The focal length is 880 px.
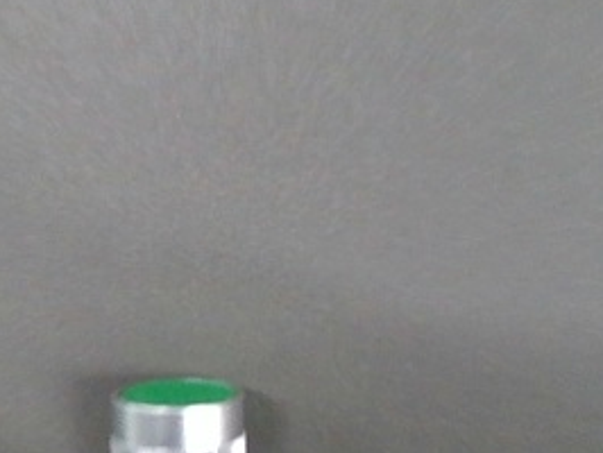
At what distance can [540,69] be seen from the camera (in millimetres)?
186

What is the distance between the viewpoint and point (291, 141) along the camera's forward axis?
0.611 ft

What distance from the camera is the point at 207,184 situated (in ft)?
0.613

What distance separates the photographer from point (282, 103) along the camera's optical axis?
18.6 centimetres

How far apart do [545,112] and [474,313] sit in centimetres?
4.4

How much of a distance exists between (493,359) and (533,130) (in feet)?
0.160

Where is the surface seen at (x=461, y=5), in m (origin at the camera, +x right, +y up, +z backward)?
(0.032, 0.043, -0.185)

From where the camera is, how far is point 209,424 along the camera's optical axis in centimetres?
17.1

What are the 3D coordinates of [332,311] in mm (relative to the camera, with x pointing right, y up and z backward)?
(6, -19, -190)

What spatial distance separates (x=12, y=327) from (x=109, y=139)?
4.6cm

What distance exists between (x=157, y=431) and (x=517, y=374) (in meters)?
0.079

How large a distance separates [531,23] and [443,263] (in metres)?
0.051

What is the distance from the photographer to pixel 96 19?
183 millimetres

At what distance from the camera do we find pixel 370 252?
189 mm

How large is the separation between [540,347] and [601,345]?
0.013 m

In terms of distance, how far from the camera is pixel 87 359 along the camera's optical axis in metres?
0.190

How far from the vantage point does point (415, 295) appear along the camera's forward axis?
0.622 ft

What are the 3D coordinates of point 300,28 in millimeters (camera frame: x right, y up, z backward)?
(-1, 39, -185)
